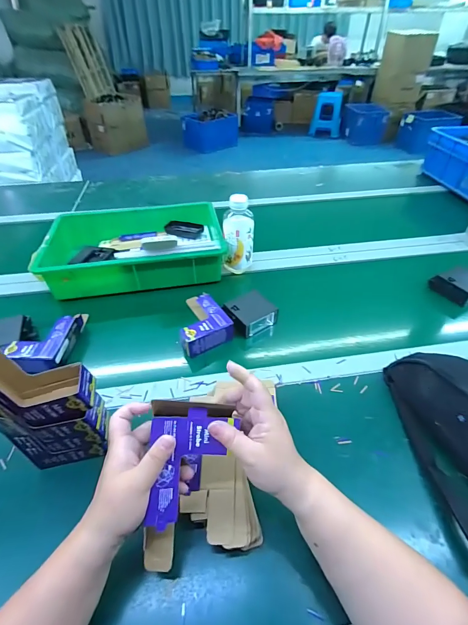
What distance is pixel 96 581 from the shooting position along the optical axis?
301 millimetres

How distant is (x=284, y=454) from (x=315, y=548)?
3.89 inches

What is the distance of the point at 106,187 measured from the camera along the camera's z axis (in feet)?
3.892

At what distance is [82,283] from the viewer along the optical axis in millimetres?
704

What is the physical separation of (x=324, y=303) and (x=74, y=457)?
1158 mm

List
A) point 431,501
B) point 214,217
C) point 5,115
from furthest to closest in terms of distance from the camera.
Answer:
point 5,115 → point 214,217 → point 431,501

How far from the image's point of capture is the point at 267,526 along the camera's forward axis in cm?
39.0

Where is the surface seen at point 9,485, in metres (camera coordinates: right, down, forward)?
(-0.317, 0.244, 0.438)

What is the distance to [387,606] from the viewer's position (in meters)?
0.283

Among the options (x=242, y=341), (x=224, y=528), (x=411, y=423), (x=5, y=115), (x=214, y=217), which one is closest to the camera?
(x=224, y=528)

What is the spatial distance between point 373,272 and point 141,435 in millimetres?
1115

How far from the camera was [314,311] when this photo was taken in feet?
4.560

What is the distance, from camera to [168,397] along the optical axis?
52.9 centimetres

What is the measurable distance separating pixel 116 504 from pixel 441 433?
17.64 inches

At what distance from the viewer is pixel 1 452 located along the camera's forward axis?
453 mm

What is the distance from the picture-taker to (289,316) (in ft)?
4.736

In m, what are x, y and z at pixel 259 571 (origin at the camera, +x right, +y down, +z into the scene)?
(0.029, 0.299, 0.359)

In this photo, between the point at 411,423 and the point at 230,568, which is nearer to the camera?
the point at 230,568

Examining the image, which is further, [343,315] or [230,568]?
[343,315]

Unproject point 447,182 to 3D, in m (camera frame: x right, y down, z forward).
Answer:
(0.783, -0.477, 1.141)

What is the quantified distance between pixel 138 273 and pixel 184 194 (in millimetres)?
721

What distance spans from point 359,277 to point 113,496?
1182 millimetres

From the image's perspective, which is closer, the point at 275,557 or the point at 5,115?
the point at 275,557
